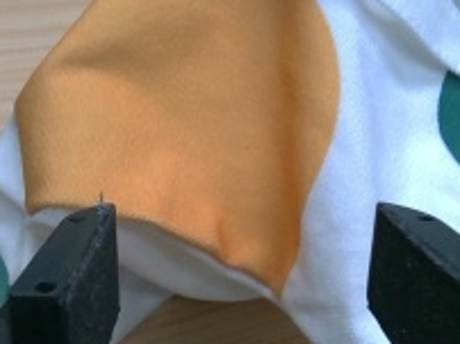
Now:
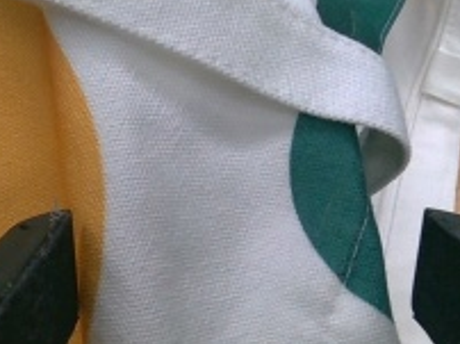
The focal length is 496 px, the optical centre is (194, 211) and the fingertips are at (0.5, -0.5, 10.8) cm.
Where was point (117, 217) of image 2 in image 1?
[348, 105]
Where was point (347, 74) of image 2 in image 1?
out of view
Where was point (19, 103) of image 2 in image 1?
[246, 38]
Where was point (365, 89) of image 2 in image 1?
out of view
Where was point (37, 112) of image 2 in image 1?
[259, 46]
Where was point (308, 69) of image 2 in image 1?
[456, 44]
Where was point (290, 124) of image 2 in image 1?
[439, 79]
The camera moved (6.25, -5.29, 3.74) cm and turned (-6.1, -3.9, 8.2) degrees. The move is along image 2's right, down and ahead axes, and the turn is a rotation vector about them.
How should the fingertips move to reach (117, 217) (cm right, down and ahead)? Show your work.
In image 1: (348, 105)
Lens distortion: small
Corrected for the turn = (348, 105) rotated by (6.1, 3.9, -8.2) degrees = (370, 20)
Shift in x = 370 - 117 = 253 px
Pixels from centre = 370 - 194 = 176 px
Depth = (focal length * move right - pixels from centre * move ahead) / shift = (496 * 6.25 - 176 * 3.74) / 253 = (3100 - 658.24) / 253 = 2441.76 / 253 = 9.7 cm
Right of the camera = (x - centre x) * depth / focal length = (117 - 194) * 9.7 / 496 = -1.5 cm
Down from the camera = (y - centre y) * depth / focal length = (217 - 211) * 9.7 / 496 = 0.1 cm
From the fingertips = (right, down, depth) - fingertips = (-1.5, 0.1, 9.7) - (0.5, -0.5, 10.8) = (-2.0, 0.6, -1.1) cm
If I closed now, would that point be between the fingertips? yes
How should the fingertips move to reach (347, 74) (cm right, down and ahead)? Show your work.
In image 1: out of view, so can't triangulate
Estimated depth ~ 11.7 cm
Right of the camera = (x - centre x) * depth / focal length = (347 - 194) * 11.7 / 496 = 3.6 cm
Down from the camera = (y - centre y) * depth / focal length = (74 - 211) * 11.7 / 496 = -3.2 cm
From the fingertips = (right, down, depth) - fingertips = (3.6, -3.2, 11.7) - (0.5, -0.5, 10.8) = (3.1, -2.7, 0.9) cm
If I closed now, would that point be between the fingertips? no
